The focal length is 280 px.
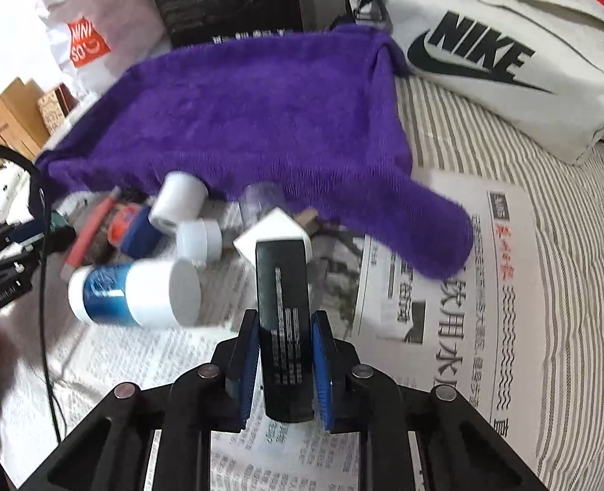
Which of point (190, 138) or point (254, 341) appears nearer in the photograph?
point (254, 341)

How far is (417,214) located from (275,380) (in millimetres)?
96

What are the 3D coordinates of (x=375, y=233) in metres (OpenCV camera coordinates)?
(0.040, -0.006, 0.144)

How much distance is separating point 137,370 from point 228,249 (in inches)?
3.51

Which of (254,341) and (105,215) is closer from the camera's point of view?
(254,341)

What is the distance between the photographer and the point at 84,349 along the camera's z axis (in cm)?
12.7

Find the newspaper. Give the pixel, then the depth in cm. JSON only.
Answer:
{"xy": [450, 347], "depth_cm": 11.5}

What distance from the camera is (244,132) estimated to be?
20.0cm

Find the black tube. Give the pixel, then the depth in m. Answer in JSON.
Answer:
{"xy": [282, 329], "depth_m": 0.104}

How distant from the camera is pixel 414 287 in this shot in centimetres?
13.3

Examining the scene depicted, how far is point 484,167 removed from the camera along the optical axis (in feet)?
0.553

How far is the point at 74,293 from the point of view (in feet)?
0.370

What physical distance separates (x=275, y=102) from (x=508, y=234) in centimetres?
20.6

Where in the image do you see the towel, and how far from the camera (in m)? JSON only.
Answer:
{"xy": [244, 114], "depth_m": 0.213}

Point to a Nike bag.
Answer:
(504, 55)

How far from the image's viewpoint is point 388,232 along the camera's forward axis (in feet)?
0.450

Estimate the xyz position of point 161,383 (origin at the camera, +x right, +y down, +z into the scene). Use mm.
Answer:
(-73, 73, 118)

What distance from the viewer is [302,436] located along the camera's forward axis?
0.100 m

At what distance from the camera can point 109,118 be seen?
0.818 feet

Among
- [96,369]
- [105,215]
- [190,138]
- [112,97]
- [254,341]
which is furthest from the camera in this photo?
[112,97]

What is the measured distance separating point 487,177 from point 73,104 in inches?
37.08
